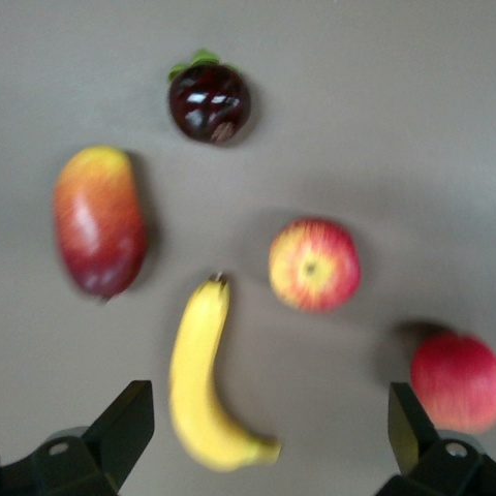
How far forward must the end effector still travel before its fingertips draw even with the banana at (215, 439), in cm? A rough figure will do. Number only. 19
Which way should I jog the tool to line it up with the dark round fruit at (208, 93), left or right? left
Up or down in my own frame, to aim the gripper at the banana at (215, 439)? down
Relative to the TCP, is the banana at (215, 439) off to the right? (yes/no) No
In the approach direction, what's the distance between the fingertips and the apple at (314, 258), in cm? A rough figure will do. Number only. 13
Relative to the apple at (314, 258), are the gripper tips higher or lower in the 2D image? Lower
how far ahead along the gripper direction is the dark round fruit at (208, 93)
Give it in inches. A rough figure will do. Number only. 5
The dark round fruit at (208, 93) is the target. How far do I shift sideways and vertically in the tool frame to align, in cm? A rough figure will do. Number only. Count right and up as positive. [-5, 16]
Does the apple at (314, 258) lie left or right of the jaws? right
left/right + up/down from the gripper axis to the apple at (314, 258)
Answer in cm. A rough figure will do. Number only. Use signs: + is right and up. [2, 5]
